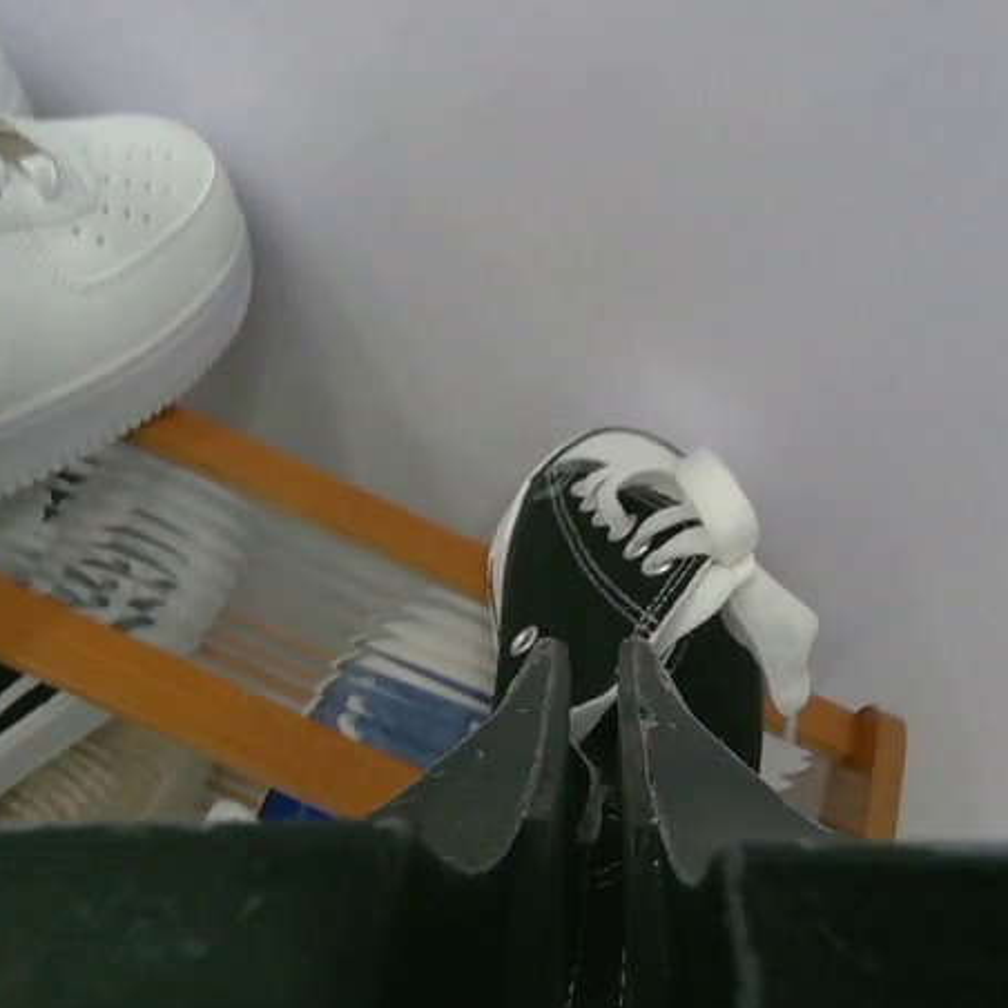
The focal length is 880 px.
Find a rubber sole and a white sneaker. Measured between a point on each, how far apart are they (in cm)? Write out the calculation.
Rubber sole: at (10, 451), depth ≈ 25.4 cm
White sneaker: at (79, 250), depth ≈ 26.3 cm
Offset in the image plane ≈ 6.4 cm
Depth offset = 26.3 - 25.4 = 0.9 cm
Distance = √(offset in the image plane² + depth offset²) = √(6.4² + 0.9²) = 6.5 cm
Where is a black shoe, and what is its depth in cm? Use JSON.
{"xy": [625, 540], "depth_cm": 26.3}
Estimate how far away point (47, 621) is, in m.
0.246
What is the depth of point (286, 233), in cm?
34.4
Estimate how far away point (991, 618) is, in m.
0.324
